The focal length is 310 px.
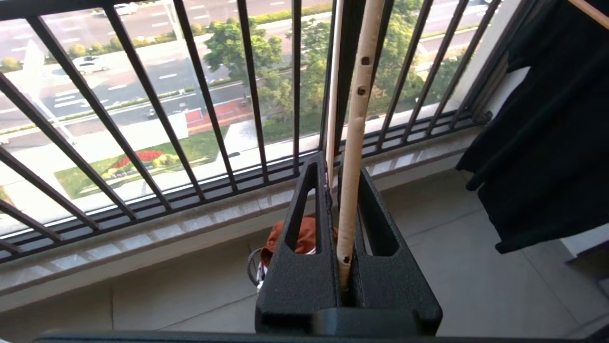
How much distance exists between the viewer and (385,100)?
1168 millimetres

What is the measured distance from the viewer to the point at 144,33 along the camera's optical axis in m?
0.652

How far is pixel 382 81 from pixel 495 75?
0.584m

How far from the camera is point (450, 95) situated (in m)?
1.247

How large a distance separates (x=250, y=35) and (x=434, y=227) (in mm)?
1234

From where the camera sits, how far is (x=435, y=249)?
1459 mm

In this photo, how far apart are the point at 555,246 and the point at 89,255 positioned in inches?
78.69

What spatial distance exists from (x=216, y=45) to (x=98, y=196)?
690 mm

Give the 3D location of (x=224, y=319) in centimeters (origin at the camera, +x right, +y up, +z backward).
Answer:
(-32.8, -59.1, -127.4)

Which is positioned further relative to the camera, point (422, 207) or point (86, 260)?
point (422, 207)

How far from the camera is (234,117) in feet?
3.120

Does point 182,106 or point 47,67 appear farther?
point 182,106

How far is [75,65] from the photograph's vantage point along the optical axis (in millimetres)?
657

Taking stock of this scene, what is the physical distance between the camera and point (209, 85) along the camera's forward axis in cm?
82.3

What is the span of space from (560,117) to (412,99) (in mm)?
543

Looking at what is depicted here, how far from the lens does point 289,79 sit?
0.916 metres

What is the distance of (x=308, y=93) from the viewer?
1000 mm

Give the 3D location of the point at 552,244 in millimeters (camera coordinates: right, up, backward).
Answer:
(1184, -327, -1471)

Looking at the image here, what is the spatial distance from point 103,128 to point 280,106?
0.499 meters

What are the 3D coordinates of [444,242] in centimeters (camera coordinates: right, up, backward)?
(66.6, -32.1, -148.0)

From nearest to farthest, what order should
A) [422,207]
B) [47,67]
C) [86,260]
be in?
[47,67] → [86,260] → [422,207]

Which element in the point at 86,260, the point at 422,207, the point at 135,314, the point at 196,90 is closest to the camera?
the point at 196,90
